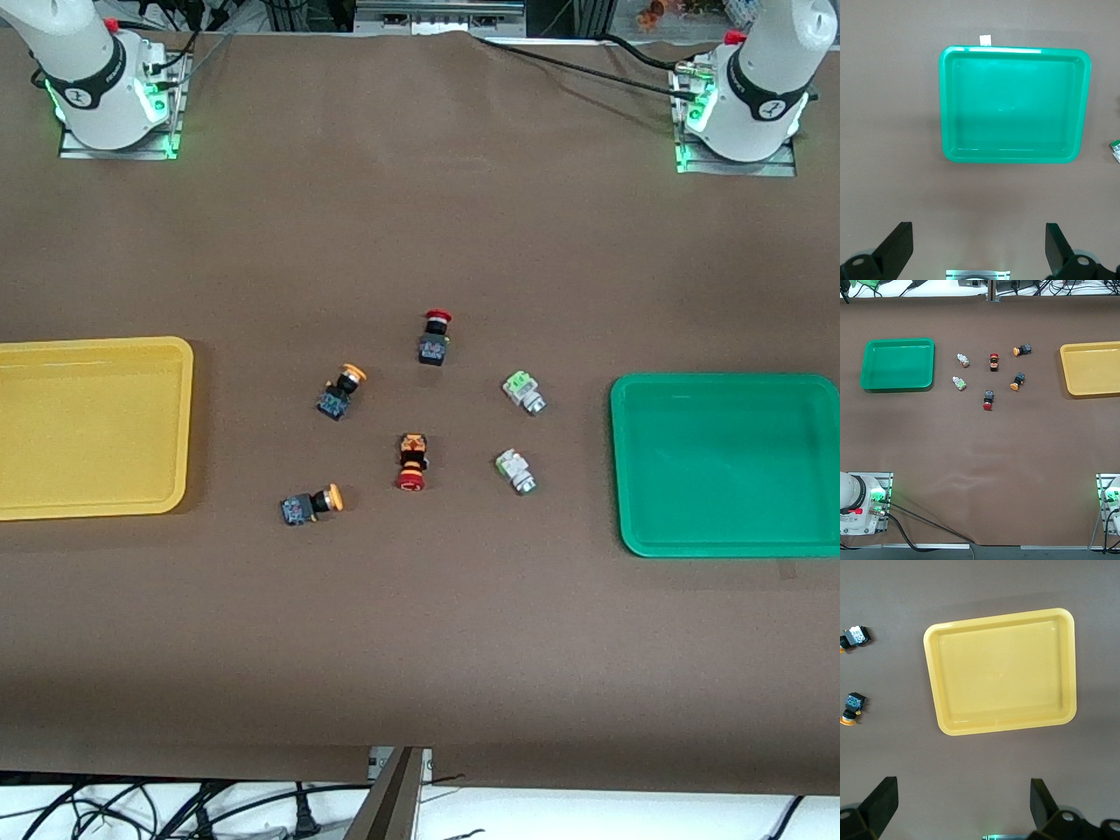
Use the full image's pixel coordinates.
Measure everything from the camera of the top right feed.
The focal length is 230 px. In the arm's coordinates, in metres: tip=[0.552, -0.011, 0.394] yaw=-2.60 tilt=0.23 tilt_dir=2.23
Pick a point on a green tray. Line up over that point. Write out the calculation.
Green tray: at (1016, 105)
Going straight down, the gripper lands at: (984, 116)
Error right in the image ≈ 0.076 m
Error up in the image ≈ 0.024 m
Image right, in the arm's axes = (cos(yaw), sin(yaw)) = (cos(-2.60), sin(-2.60)) = (-0.857, -0.516)
Image up, in the arm's axes = (-sin(yaw), cos(yaw)) = (0.516, -0.857)
Move = error right × image right + error up × image up = 0.076 × (-0.857, -0.516) + 0.024 × (0.516, -0.857) = (-0.053, -0.060) m
Goal = tip + move = (0.552, -0.011) + (-0.053, -0.060) = (0.499, -0.071) m
Length of the move = √((-0.053)² + (-0.060)²) = 0.080 m
Lined up to begin with (within 0.02 m)? 0.080 ≥ 0.02, so no
